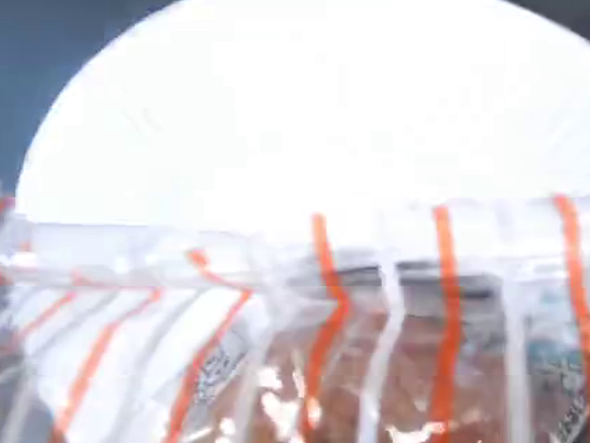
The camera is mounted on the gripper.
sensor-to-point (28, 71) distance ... 17.7cm.
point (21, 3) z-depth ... 17.0cm.
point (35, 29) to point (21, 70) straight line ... 1.5cm.
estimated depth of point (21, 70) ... 17.8cm.
